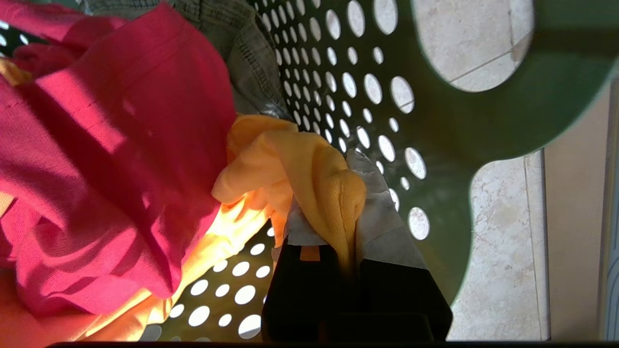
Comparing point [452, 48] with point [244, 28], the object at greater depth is point [452, 48].
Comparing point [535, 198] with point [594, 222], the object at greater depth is point [535, 198].
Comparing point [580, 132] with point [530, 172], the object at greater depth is point [530, 172].
